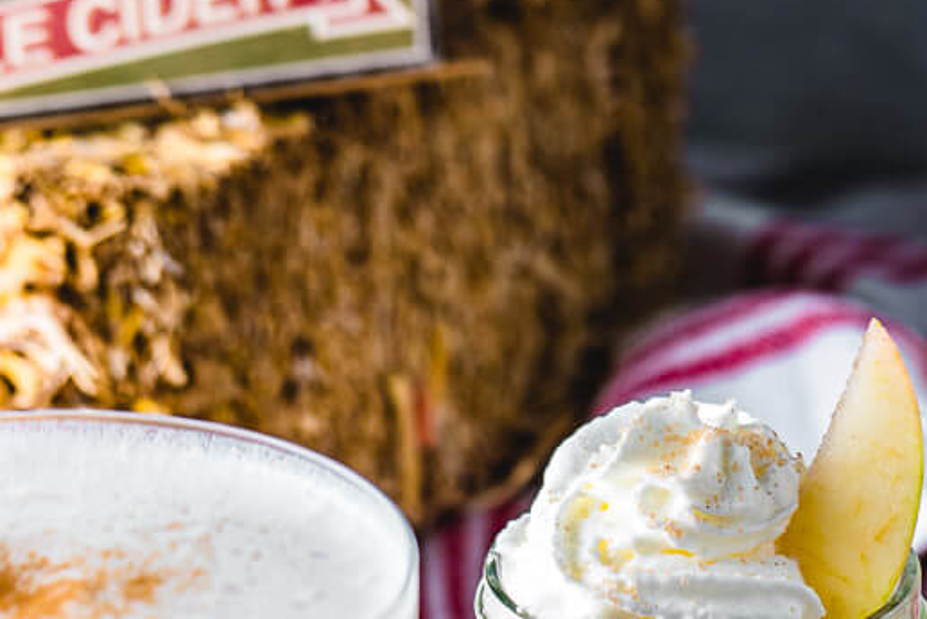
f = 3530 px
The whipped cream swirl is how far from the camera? 55.8 cm
